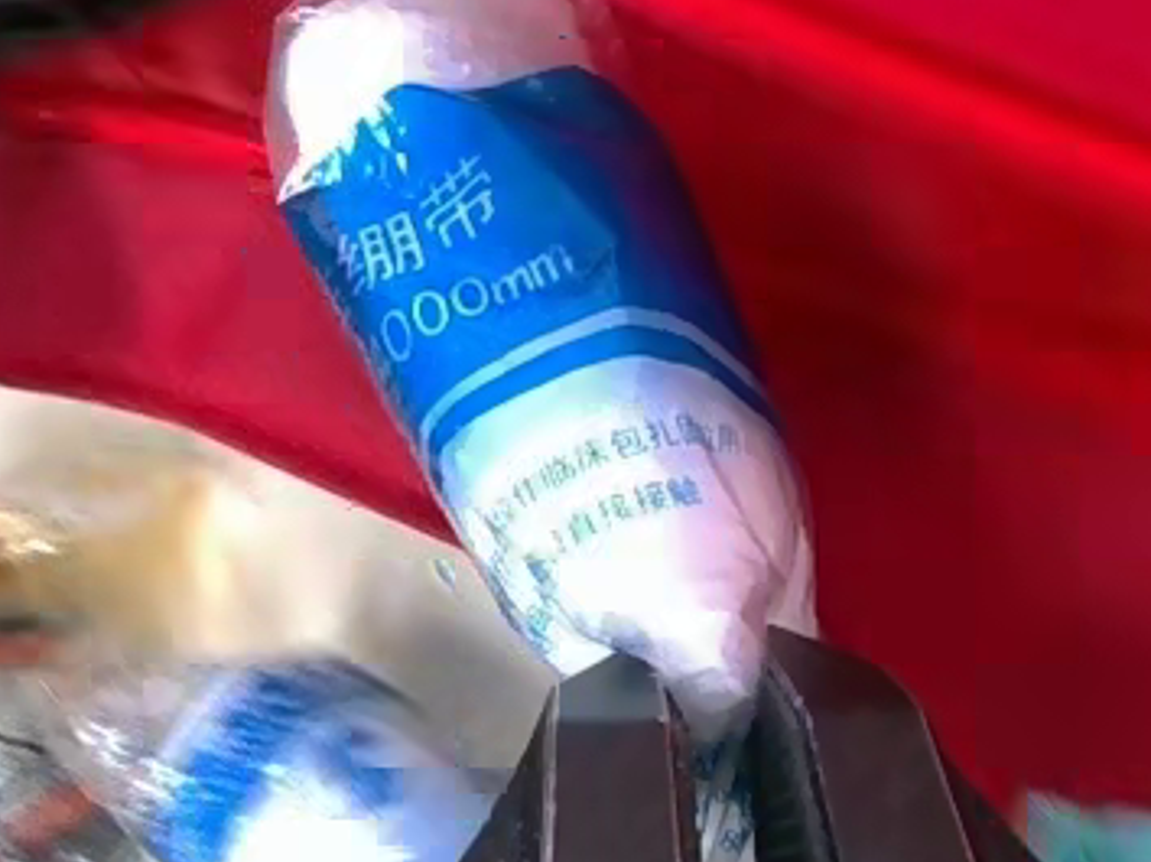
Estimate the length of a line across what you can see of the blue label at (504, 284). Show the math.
Physical size ~ 3.2 cm
Edge pixels: (361, 342), (690, 211)
Apparent size = sqrt((690 - 361)**2 + (342 - 211)**2) = 354 px
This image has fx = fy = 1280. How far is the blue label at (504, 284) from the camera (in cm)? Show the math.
Depth = focal length * physical size / apparent size = 1280 * 3.2 / 354 = 11.6 cm
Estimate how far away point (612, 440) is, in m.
0.100
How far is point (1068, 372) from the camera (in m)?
0.105
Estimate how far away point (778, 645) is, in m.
0.092
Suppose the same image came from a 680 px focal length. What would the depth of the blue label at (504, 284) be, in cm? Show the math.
Depth = focal length * physical size / apparent size = 680 * 3.2 / 354 = 6.1 cm
